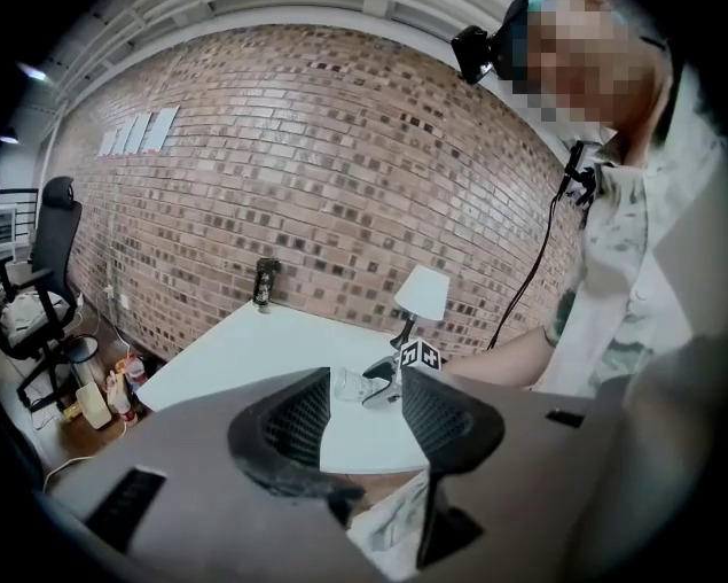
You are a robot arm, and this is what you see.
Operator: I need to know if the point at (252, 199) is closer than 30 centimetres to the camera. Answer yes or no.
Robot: No
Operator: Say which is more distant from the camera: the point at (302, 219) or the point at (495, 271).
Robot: The point at (495, 271)
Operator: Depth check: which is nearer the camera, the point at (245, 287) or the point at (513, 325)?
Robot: The point at (245, 287)
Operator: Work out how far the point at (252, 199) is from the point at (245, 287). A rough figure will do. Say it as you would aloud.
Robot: Thirty-nine centimetres
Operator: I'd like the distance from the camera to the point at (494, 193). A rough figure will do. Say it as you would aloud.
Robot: Seventy-three centimetres
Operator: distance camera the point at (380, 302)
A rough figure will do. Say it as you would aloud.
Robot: Eighty-one centimetres
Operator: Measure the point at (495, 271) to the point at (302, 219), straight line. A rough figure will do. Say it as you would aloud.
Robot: One hundred five centimetres
